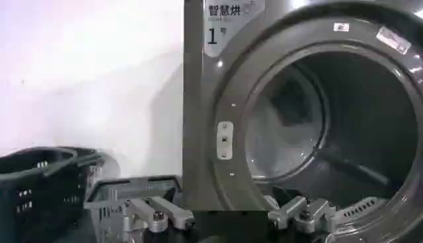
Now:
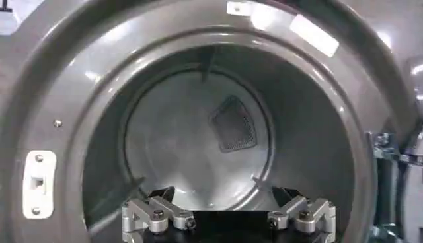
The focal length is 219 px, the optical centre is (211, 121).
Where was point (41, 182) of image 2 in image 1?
[224, 140]
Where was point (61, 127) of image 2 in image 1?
[235, 108]
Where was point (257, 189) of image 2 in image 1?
[313, 156]
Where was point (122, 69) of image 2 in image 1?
[269, 71]
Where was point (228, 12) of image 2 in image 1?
[334, 30]
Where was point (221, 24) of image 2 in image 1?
[330, 38]
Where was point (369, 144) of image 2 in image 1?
out of view
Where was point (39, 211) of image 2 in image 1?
[225, 155]
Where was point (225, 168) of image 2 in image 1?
[284, 139]
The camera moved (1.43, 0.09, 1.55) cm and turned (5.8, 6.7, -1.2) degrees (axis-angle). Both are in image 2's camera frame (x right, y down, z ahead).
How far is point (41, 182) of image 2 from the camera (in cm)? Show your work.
In image 1: (224, 140)
Lens distortion: small
Corrected for the turn = (224, 140) rotated by (-5.8, -6.7, 1.2) degrees = (198, 163)
Shift in x = 198 - 41 = 157 px
Pixels from centre = 198 - 211 = -13 px
Depth = (focal length · move right - pixels from centre · move ahead) / shift = (219 · 1.43 - (-13) · 1.55) / 157 = (313.17 - (-20.15)) / 157 = 333.32 / 157 = 2.1 cm
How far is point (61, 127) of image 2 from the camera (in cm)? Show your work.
In image 1: (235, 108)
Lens distortion: small
Corrected for the turn = (235, 108) rotated by (-5.8, -6.7, 1.2) degrees = (209, 130)
Shift in x = 209 - 61 = 148 px
Pixels from centre = 209 - 211 = -2 px
Depth = (focal length · move right - pixels from centre · move ahead) / shift = (219 · 1.43 - (-2) · 1.55) / 148 = (313.17 - (-3.1)) / 148 = 316.27 / 148 = 2.1 cm
